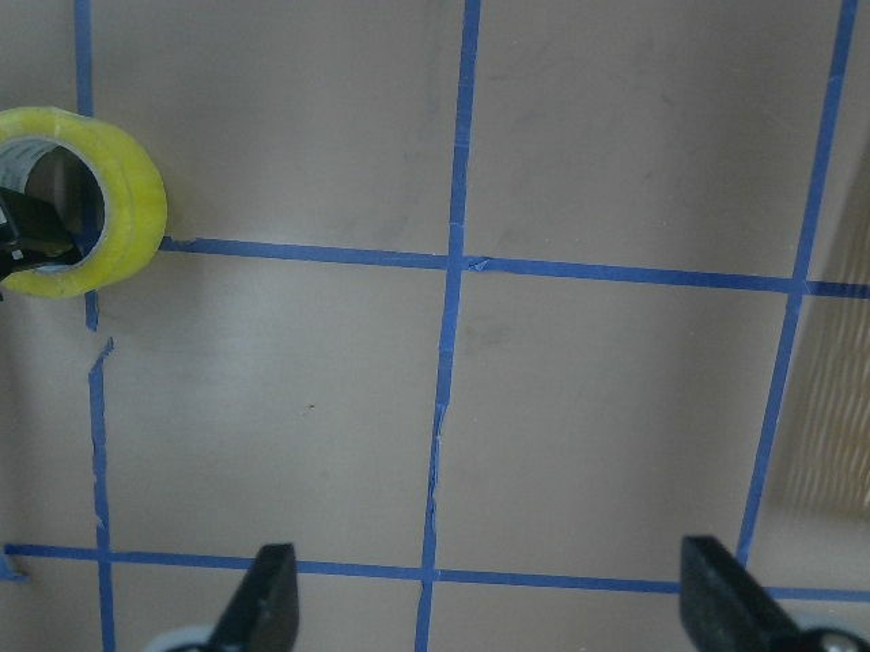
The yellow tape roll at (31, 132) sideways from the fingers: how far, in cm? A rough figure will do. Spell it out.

twenty-five centimetres to the left

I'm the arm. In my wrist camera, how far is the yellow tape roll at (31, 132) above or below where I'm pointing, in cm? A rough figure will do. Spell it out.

fifteen centimetres up

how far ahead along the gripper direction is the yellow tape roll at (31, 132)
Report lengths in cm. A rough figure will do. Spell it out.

twenty-one centimetres

